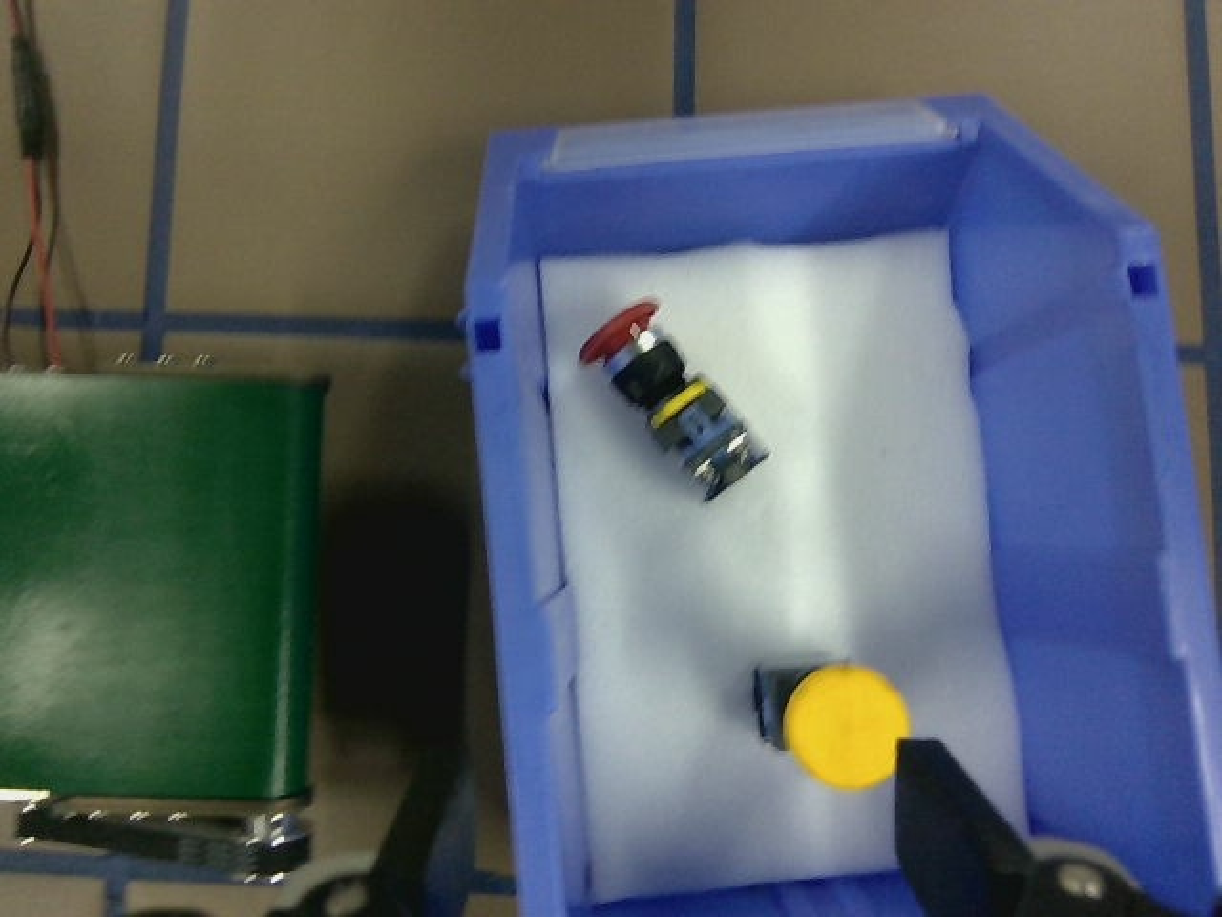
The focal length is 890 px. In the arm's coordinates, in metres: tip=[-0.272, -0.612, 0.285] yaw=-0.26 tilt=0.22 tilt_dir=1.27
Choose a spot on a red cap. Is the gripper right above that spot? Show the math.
Red cap: pixel (617, 333)
Going straight down, the gripper lands at: (642, 650)
Gap right in the picture ≈ -0.008 m
Gap up in the picture ≈ 0.129 m
Picture right, in the arm's axes = (cos(yaw), sin(yaw)) = (cos(-0.26), sin(-0.26)) = (0.966, -0.257)
Picture up, in the arm's axes = (-sin(yaw), cos(yaw)) = (0.257, 0.966)
Move = gap right × picture right + gap up × picture up = -0.008 × (0.966, -0.257) + 0.129 × (0.257, 0.966) = (0.025, 0.127) m
New position = tip + move = (-0.272, -0.612) + (0.025, 0.127) = (-0.247, -0.485) m
Length of the move = √(0.025² + 0.127²) = 0.129 m
Lined up (within 0.02 m)? 0.129 ≥ 0.02, so no
